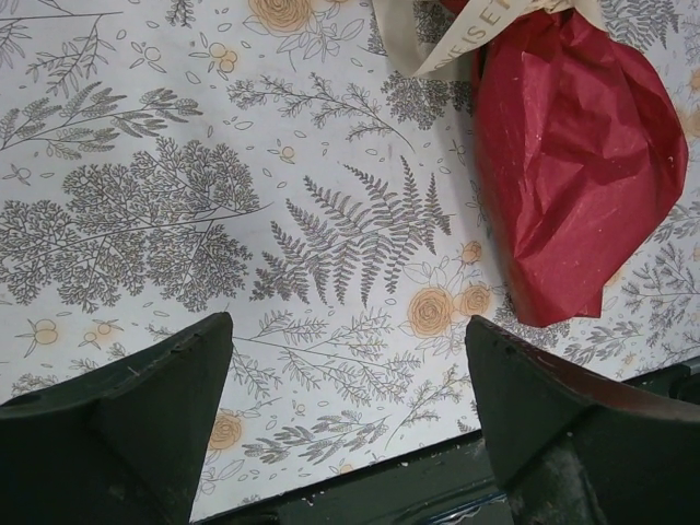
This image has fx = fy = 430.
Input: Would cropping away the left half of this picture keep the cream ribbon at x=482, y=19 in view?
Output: yes
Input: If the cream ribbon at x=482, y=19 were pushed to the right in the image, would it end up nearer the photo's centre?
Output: no
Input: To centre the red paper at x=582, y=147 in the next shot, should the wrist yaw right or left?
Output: right
